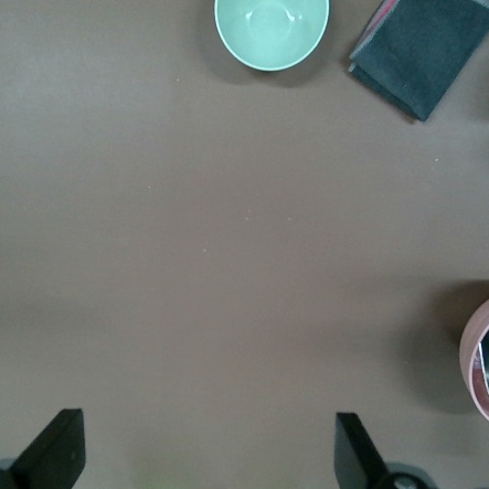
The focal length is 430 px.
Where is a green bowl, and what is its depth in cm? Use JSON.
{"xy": [272, 29], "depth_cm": 49.0}
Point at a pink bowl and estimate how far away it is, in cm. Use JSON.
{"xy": [475, 344], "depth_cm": 50.9}
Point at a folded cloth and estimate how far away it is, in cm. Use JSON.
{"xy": [423, 53], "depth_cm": 48.7}
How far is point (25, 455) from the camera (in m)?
0.119
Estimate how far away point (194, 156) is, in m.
0.540
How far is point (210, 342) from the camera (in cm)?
60.1
